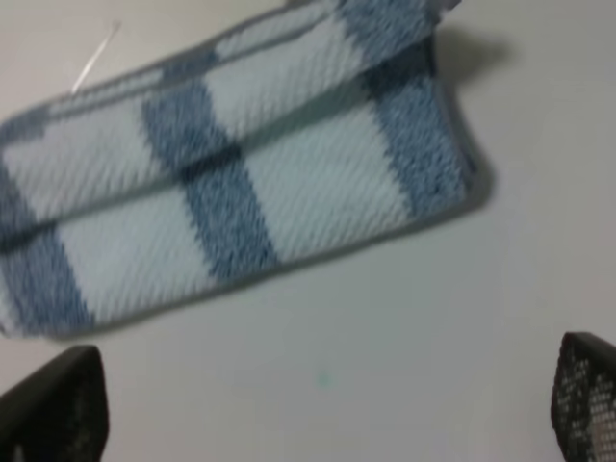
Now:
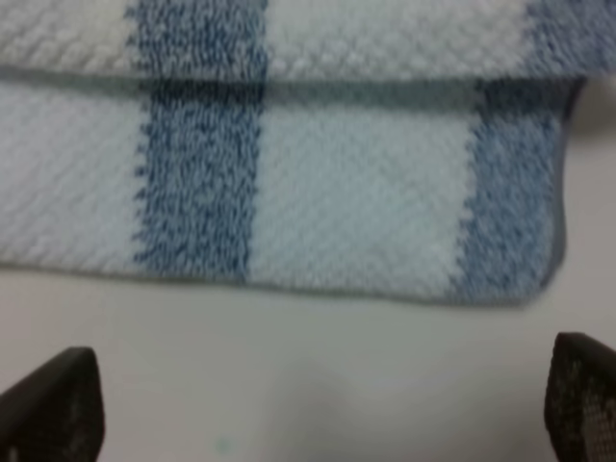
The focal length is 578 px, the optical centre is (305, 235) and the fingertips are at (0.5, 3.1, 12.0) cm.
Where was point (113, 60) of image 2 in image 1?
[148, 170]
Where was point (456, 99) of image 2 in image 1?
[352, 99]
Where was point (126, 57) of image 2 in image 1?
[154, 166]
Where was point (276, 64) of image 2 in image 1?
[229, 132]
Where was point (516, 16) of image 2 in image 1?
[341, 40]
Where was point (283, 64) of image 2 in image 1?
[233, 130]
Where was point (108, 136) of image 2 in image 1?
[168, 213]
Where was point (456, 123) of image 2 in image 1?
[360, 111]
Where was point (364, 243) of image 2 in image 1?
[337, 206]
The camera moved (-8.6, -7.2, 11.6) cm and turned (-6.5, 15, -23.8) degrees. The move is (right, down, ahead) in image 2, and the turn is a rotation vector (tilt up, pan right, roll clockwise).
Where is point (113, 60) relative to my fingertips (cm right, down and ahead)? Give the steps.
In image 1: (148, 170)
Lens distortion: small
Corrected for the turn = (148, 170) rotated by (6.5, -15, 23.8) degrees = (28, -7)
Parallax in x = 28 − 113 = -85 px
Pixels from centre = 28 − 305 = -277 px
Depth = (focal length × move right − pixels from centre × move ahead) / parallax = (578 × (-8.6) − (-277) × 11.6) / (-85) = (-4970.8 − (-3213.2)) / (-85) = -1757.6 / (-85) = 20.7 cm
Right of the camera = (x − centre x) × depth / focal length = (113 − 305) × 20.7 / 578 = -6.9 cm
Down from the camera = (y − centre y) × depth / focal length = (60 − 235) × 20.7 / 578 = -6.3 cm
Offset = (right, down, depth) − fingertips = (-6.9, -6.3, 20.7) − (0.5, 3.1, 12.0) = (-7.4, -9.4, 8.7) cm
Between the fingers? no
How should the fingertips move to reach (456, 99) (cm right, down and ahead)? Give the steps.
In image 1: (352, 99)
Lens distortion: small
Corrected for the turn = (352, 99) rotated by (6.5, -15, 23.8) degrees = (270, 29)
Parallax in x = 270 − 456 = -186 px
Pixels from centre = 270 − 305 = -35 px
Depth = (focal length × move right − pixels from centre × move ahead) / parallax = (578 × (-8.6) − (-35) × 11.6) / (-186) = (-4970.8 − (-406)) / (-186) = -4564.8 / (-186) = 24.5 cm
Right of the camera = (x − centre x) × depth / focal length = (456 − 305) × 24.5 / 578 = 6.4 cm
Down from the camera = (y − centre y) × depth / focal length = (99 − 235) × 24.5 / 578 = -5.8 cm
Offset = (right, down, depth) − fingertips = (6.4, -5.8, 24.5) − (0.5, 3.1, 12.0) = (5.9, -8.9, 12.5) cm
Between the fingers? no
